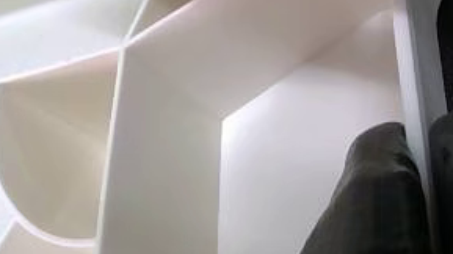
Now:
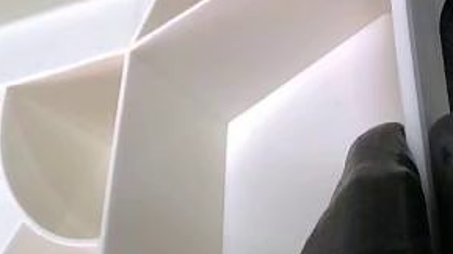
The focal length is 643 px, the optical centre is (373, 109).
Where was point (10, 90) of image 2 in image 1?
[0, 87]
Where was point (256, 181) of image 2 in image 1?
[248, 177]
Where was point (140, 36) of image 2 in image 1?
[134, 33]
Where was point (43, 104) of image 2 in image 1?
[31, 98]
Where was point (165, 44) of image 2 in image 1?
[156, 38]
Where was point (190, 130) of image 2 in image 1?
[181, 126]
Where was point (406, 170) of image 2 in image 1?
on the gripper
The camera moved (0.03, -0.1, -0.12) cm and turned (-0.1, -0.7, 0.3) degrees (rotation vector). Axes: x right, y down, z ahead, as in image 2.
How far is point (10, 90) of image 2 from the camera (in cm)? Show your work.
In image 1: (0, 87)
Lens distortion: small
Without the rotation = (0, 87) rotated by (0.1, 0.7, -0.3) degrees = (10, 88)
Parallax in y = 88 − 90 = -2 px, too small to triangulate
Estimated depth ≈ 14.4 cm
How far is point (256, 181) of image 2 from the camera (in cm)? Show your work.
In image 1: (248, 177)
Lens distortion: small
Without the rotation = (248, 177) rotated by (0.1, 0.7, -0.3) degrees = (257, 176)
Parallax in y = 176 − 181 = -5 px, too small to triangulate
Estimated depth ≈ 14.7 cm
